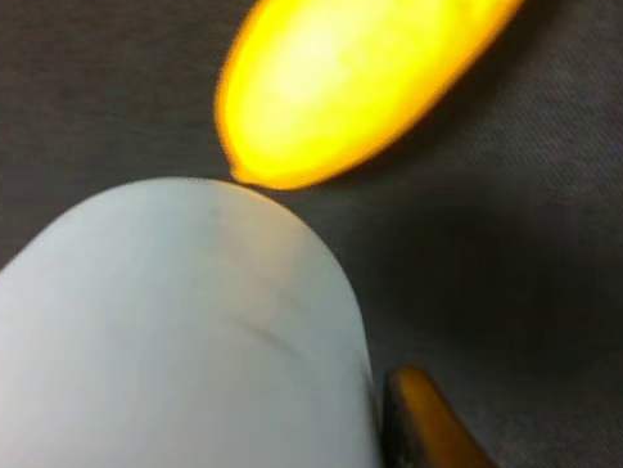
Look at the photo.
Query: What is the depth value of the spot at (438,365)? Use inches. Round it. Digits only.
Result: 12
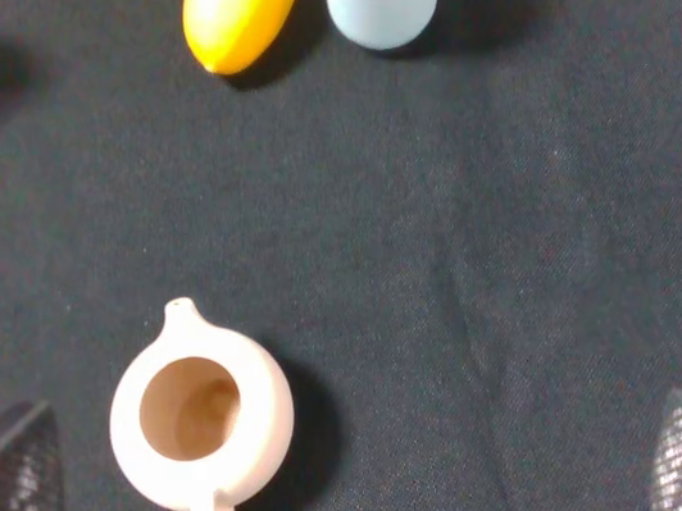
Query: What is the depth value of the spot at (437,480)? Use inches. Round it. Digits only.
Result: 16
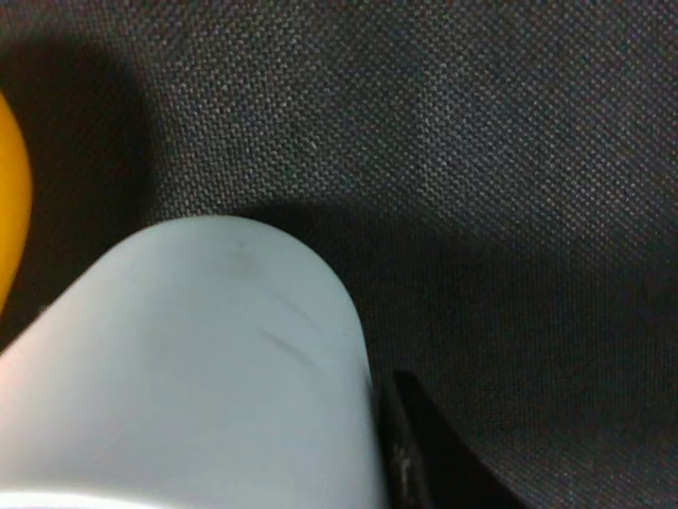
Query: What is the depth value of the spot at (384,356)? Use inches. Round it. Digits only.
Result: 7
